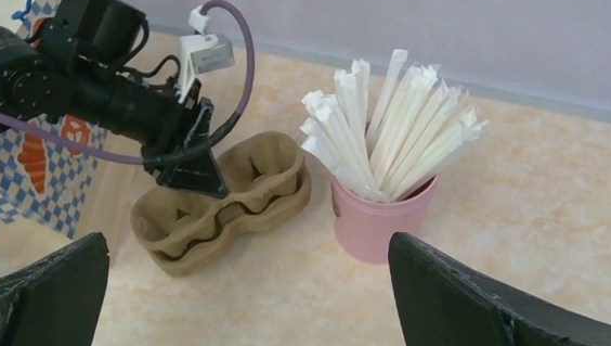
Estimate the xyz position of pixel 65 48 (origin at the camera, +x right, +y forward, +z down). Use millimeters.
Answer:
(-205, 381, -106)

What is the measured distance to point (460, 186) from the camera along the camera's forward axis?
635 mm

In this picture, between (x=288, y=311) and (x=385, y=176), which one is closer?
(x=385, y=176)

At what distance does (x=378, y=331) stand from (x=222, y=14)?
0.56 metres

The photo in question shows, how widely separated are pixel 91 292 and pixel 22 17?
44.9 centimetres

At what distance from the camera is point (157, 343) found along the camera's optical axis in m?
0.55

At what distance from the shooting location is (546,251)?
58.2 centimetres

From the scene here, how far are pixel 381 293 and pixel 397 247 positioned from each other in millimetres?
444

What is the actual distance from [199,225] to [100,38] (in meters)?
0.23

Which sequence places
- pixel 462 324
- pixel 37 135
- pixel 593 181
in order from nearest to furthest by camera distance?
pixel 462 324
pixel 37 135
pixel 593 181

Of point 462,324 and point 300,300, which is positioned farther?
point 300,300

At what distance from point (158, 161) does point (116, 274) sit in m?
0.23

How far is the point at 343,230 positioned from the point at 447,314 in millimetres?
445

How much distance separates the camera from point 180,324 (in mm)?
558

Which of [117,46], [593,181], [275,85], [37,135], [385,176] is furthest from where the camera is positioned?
[275,85]

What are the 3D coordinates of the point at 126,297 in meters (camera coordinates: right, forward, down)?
(-0.231, 0.580, 0.160)

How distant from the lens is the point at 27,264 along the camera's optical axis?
23.44 inches

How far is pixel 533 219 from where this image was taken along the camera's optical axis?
1.981 feet

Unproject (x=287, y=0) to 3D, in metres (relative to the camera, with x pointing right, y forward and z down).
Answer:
(-0.029, 0.722, -0.265)

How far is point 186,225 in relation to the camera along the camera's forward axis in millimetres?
538

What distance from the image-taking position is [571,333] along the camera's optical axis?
3.00 inches

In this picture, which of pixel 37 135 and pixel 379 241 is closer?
pixel 37 135

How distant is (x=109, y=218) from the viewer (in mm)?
614
